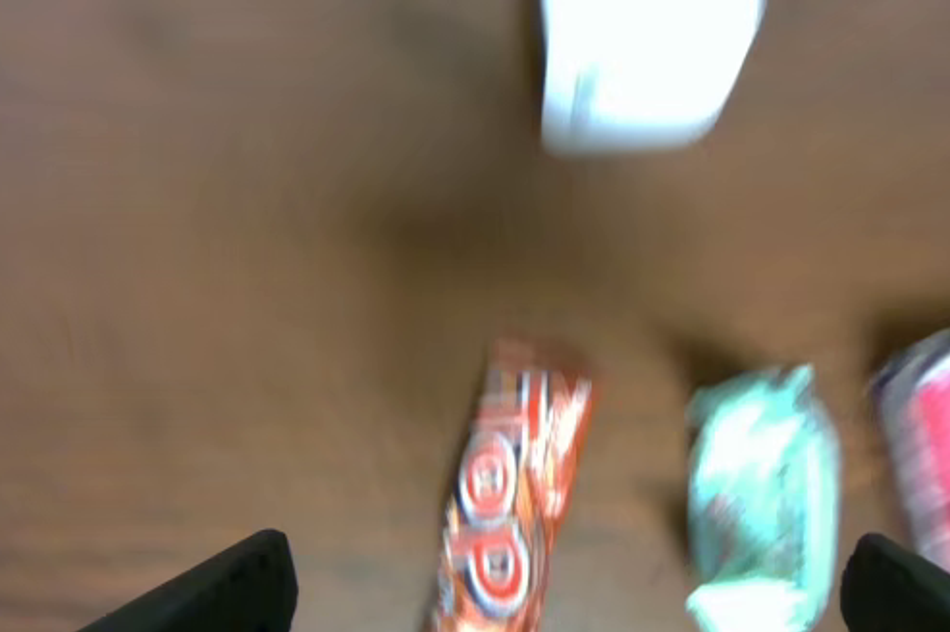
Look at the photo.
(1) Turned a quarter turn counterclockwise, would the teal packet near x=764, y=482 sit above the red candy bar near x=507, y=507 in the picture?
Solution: yes
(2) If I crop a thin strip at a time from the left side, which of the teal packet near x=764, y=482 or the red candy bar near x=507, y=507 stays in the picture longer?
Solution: the teal packet
